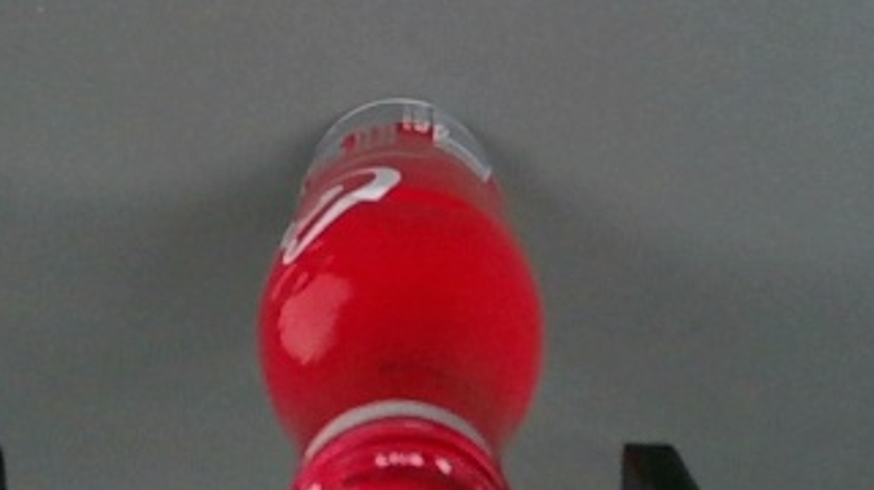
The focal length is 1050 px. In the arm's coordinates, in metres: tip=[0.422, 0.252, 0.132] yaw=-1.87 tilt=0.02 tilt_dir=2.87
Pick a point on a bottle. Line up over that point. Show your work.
Bottle: pixel (401, 333)
Where the gripper would land: (303, 465)
Gap right in the image: about 0.015 m
Gap up in the image: about 0.015 m
Image right, in the arm's axes = (cos(yaw), sin(yaw)) = (cos(-1.87), sin(-1.87)) = (-0.295, -0.956)
Image up, in the arm's axes = (-sin(yaw), cos(yaw)) = (0.956, -0.295)
Move = gap right * image right + gap up * image up = 0.015 * (-0.295, -0.956) + 0.015 * (0.956, -0.295) = (0.010, -0.019) m
Target = tip + move = (0.422, 0.252) + (0.010, -0.019) = (0.432, 0.233) m
Distance to move = sqrt(0.010^2 + (-0.019)^2) = 0.021 m
Already lined up (within 0.02 m)? 0.021 >= 0.02, so no
